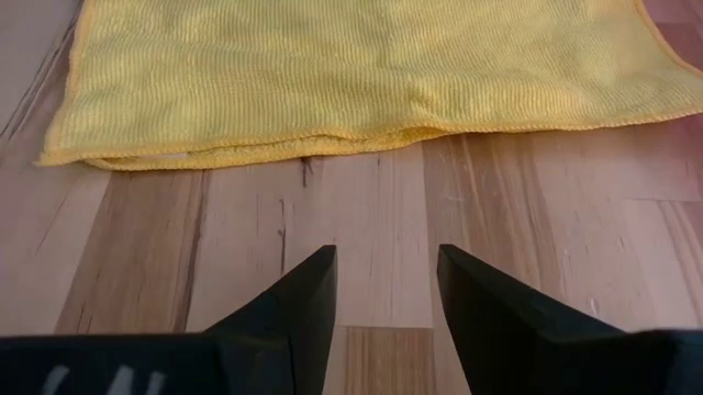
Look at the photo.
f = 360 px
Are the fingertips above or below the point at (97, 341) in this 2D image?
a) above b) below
a)
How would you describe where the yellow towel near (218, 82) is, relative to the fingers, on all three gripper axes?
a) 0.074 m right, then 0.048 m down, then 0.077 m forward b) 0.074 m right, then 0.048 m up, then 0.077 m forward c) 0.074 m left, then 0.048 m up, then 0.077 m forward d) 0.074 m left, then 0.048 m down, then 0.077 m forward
c)
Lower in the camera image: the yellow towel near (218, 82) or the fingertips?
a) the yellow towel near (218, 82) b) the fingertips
b)
